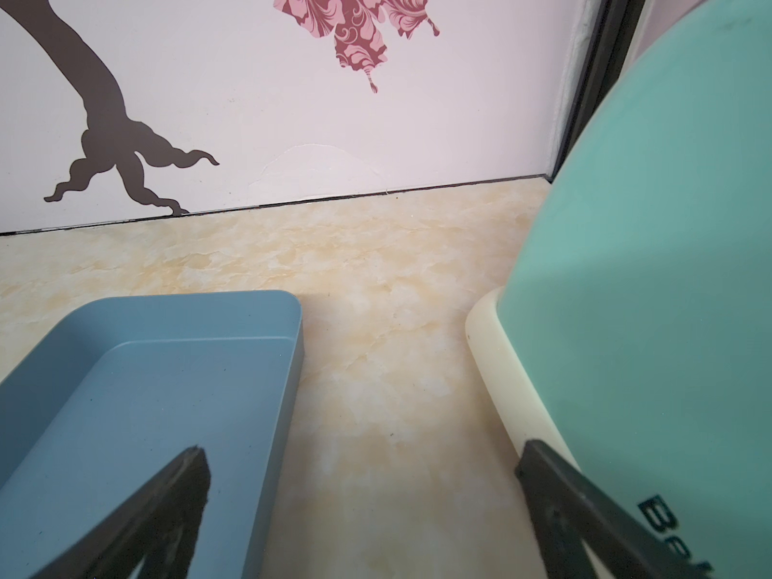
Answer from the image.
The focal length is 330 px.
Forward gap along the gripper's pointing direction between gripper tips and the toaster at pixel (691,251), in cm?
2.4 centimetres from the fingertips.
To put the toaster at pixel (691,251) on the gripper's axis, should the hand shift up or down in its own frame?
In the gripper frame, pointing straight at the toaster at pixel (691,251) requires the gripper to move up.
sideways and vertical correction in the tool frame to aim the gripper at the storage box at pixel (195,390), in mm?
The in-plane displacement from the gripper axis to the storage box at pixel (195,390) amounts to 125 millimetres left and 83 millimetres down.
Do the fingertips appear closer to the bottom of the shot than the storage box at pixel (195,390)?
Yes.
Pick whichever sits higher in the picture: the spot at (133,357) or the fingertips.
In the picture, the spot at (133,357) appears higher than the fingertips.
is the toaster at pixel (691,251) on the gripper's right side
yes
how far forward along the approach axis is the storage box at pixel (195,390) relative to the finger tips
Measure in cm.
The storage box at pixel (195,390) is 11.3 centimetres ahead.
